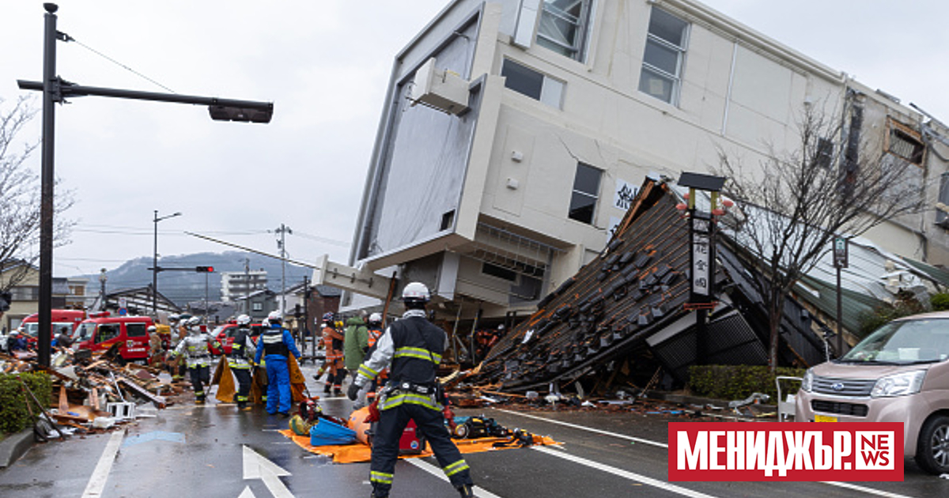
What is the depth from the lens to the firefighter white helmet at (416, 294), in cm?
674.2
